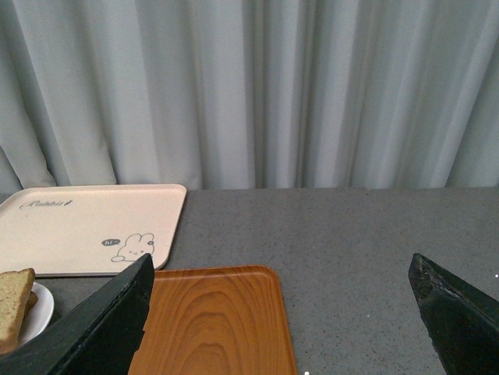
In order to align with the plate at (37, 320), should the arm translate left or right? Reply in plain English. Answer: Left for the plate at (37, 320).
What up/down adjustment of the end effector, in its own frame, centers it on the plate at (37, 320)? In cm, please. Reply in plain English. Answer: You'd move 27.2cm down.
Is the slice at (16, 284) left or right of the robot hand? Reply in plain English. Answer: left
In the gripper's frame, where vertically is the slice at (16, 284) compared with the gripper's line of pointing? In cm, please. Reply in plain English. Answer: Move 23.5cm down.
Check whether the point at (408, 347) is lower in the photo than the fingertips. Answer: Yes.
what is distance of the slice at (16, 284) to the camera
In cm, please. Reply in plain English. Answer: 39.9cm or so.
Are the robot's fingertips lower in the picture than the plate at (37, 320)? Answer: No.
